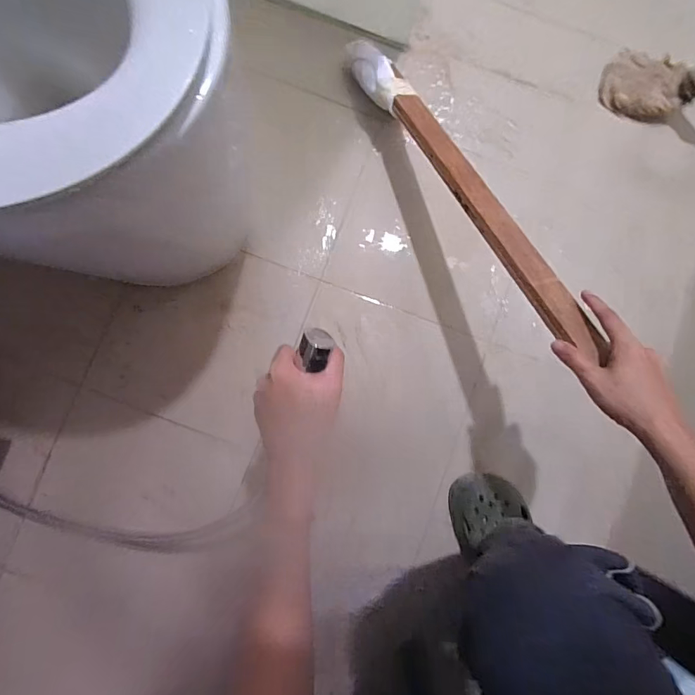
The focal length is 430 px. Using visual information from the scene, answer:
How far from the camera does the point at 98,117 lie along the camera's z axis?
32.6 cm

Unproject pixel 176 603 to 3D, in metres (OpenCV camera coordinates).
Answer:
(-0.309, 0.464, 0.784)

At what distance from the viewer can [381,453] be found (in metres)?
0.71

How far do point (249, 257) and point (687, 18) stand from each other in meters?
1.04

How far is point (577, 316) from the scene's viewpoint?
1.562ft

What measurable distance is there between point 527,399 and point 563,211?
348mm

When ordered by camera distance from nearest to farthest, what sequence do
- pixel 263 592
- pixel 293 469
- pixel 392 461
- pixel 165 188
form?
pixel 263 592 → pixel 293 469 → pixel 165 188 → pixel 392 461

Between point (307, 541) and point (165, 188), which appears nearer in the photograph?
point (307, 541)

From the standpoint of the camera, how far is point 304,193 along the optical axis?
2.381 feet

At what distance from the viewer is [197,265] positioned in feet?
2.31

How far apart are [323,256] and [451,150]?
254mm

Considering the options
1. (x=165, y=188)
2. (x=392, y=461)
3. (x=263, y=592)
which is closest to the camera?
(x=263, y=592)

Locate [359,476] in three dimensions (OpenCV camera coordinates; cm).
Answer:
(1.9, 21.1, 70.9)

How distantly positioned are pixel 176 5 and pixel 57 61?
45.1 cm

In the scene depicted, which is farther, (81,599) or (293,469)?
(81,599)

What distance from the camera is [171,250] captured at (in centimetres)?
67.6

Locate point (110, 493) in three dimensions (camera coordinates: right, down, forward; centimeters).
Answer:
(-38.1, 23.5, 69.7)

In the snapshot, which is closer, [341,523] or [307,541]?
[307,541]

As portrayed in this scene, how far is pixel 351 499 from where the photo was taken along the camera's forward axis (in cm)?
70.1

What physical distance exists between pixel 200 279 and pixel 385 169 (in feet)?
1.20

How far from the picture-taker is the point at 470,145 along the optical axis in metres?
0.80

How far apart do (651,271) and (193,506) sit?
0.84 metres

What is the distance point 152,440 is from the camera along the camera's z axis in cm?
70.0
